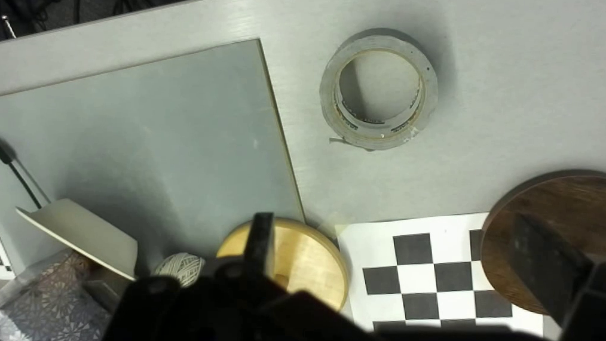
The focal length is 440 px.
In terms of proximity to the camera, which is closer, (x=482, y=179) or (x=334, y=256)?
(x=482, y=179)

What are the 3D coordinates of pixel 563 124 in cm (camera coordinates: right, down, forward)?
(24.1, -4.3, 40.4)

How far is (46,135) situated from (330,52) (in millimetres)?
344

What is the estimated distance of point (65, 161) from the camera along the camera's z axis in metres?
0.521

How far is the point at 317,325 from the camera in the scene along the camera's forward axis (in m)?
0.088

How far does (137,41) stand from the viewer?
446 millimetres

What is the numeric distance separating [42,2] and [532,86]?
1.308m

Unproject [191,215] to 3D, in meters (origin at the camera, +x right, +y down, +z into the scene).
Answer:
(-0.133, 0.054, 0.524)

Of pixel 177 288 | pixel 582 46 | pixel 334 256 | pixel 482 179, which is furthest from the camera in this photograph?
pixel 334 256

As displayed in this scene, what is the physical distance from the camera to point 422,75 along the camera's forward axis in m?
0.363

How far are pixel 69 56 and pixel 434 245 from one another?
44.4 centimetres

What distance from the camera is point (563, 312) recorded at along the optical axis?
128 millimetres

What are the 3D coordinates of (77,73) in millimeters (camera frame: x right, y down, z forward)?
(-243, -104, 474)

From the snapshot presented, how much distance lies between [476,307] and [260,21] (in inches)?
15.57

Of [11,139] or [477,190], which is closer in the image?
[477,190]

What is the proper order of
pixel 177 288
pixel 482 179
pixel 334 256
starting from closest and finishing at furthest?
pixel 177 288 → pixel 482 179 → pixel 334 256

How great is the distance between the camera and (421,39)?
39.6 centimetres

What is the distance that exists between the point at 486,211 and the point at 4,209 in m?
0.590

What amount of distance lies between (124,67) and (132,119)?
0.184 ft

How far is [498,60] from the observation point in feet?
1.285

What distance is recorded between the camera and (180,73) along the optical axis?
1.471 ft

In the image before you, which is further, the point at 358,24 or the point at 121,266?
the point at 121,266

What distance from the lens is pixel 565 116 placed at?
402 mm
